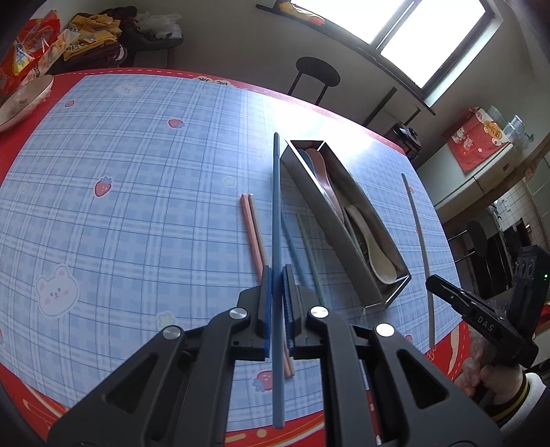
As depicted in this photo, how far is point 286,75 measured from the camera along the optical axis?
40.76 inches

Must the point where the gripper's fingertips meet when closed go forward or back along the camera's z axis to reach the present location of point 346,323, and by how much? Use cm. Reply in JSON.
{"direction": "back", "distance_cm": 5.8}

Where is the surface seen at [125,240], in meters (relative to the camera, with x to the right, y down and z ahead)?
(-0.160, 0.022, 0.185)

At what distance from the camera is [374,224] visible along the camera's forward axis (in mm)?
318

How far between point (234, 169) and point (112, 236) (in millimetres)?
187

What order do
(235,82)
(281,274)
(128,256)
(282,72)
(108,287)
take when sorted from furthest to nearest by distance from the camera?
(282,72) → (235,82) → (128,256) → (108,287) → (281,274)

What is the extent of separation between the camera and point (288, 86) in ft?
3.599

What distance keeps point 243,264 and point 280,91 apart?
3.995 ft

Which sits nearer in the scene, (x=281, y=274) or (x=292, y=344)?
(x=292, y=344)

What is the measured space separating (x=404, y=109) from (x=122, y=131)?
1.768 meters

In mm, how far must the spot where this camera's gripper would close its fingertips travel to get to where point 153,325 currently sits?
136

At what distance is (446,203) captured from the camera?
1416 millimetres

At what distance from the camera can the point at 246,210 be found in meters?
0.261

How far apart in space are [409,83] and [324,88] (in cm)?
92.6

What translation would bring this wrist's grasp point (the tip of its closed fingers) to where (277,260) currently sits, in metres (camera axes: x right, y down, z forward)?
(0.001, -0.010, 0.001)

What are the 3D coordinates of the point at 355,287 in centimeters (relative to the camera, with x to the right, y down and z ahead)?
(11.2, 9.4, 27.4)

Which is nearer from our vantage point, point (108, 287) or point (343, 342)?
point (343, 342)

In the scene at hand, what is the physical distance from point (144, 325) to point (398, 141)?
1.524 m

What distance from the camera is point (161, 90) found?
1.057 feet

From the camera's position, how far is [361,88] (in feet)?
3.739

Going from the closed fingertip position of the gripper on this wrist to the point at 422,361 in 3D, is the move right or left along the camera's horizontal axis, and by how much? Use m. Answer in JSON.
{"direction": "right", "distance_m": 0.048}

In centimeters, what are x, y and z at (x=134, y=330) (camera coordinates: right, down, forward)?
(-13.3, 10.5, 14.9)

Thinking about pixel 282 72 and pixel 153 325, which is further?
pixel 282 72

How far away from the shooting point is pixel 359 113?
1.327 metres

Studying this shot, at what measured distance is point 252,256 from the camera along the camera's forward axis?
0.241 meters

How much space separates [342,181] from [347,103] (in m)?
1.217

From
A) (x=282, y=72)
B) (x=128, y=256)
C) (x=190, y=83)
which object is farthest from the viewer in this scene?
(x=282, y=72)
